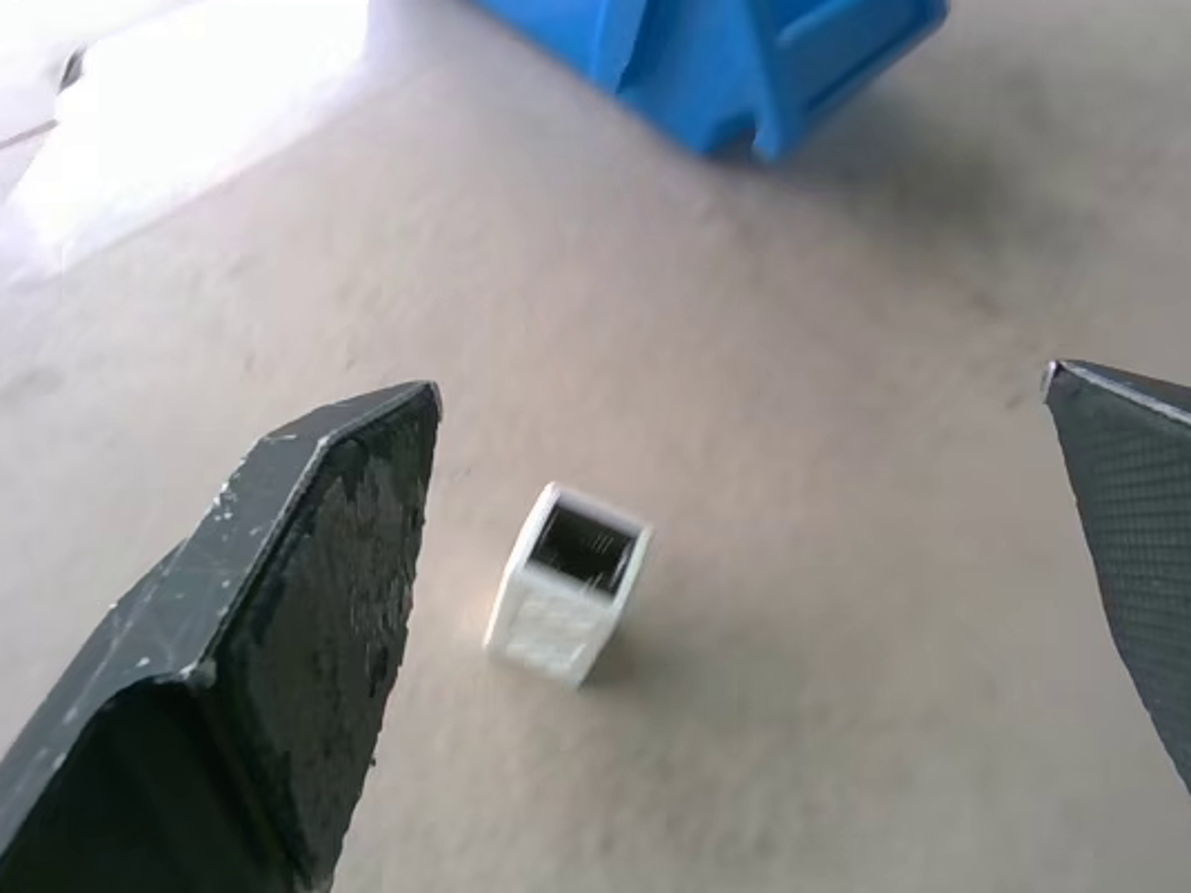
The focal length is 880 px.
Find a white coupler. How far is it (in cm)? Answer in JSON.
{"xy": [567, 583], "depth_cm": 13.1}
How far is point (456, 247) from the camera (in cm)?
21.2
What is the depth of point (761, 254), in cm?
23.9
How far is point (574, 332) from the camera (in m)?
0.21
